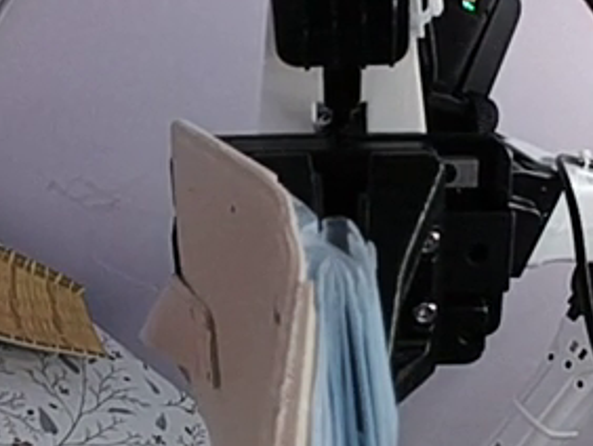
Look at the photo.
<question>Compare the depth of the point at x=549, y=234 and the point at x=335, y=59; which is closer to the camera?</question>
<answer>point at x=335, y=59</answer>
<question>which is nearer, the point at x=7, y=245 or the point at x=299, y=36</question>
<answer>point at x=299, y=36</answer>
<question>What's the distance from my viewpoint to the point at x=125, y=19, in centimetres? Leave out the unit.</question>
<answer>82.0</answer>
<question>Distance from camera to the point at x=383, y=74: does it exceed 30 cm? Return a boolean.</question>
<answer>False</answer>
